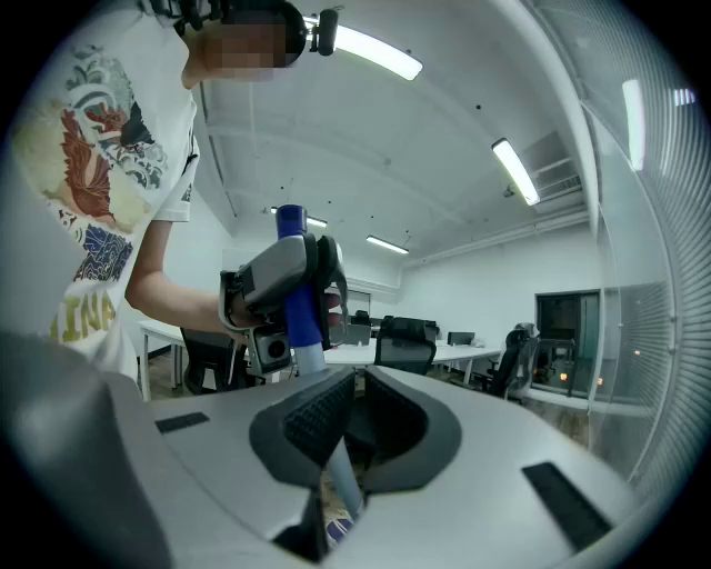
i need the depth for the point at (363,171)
Looks like 2.84 metres.
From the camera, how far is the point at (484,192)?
Estimated at 2.62 metres.
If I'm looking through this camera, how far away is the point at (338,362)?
The point at (338,362) sits about 1.40 metres away.
